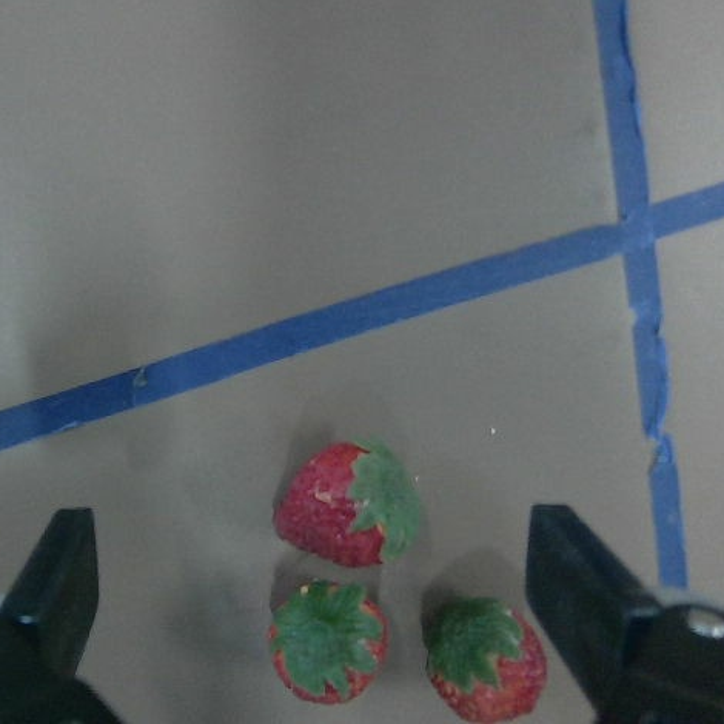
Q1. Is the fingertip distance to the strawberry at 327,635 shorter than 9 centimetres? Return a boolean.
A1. True

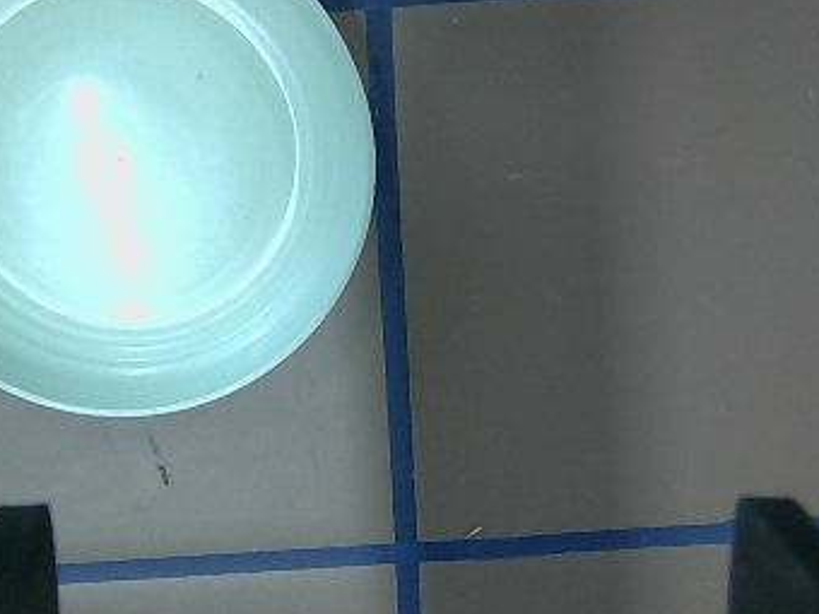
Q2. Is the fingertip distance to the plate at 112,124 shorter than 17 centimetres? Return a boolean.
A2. False

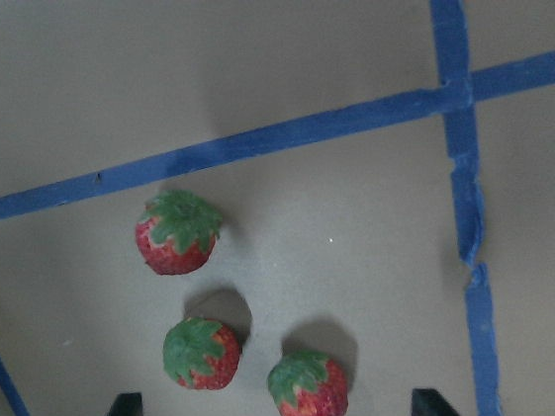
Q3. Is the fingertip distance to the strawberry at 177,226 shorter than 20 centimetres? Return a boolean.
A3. True

